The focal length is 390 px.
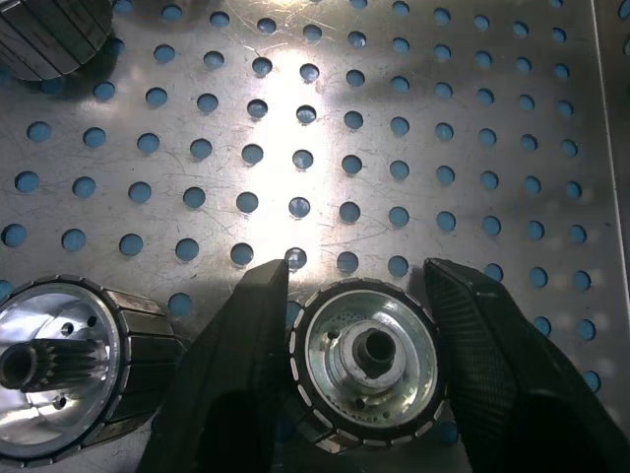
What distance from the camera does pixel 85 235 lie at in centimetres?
10.6

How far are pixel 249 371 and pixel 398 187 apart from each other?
0.249 ft

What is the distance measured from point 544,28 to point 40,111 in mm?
172

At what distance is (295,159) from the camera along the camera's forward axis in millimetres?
120

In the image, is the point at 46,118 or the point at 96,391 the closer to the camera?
the point at 96,391

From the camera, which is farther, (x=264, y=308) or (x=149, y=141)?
(x=149, y=141)

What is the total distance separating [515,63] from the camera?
136 millimetres

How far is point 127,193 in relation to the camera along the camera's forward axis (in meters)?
0.110

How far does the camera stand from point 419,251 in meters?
0.116

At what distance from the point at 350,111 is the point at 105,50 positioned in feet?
0.258

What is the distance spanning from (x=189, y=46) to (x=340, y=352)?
0.104 metres

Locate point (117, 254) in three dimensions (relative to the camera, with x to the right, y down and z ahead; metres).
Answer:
(-0.054, 0.004, 0.106)

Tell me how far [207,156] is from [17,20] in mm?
55

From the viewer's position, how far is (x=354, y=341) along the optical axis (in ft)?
0.275

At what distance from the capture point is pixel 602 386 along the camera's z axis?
0.371 feet

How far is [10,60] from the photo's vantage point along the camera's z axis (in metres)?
0.104

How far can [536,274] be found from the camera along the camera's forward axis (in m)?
0.118

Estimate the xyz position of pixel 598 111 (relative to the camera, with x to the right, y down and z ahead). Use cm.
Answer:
(10.0, -4.6, 13.5)

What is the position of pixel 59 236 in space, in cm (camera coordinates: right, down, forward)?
(-7.0, -0.1, 10.5)

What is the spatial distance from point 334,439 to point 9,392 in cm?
6.8
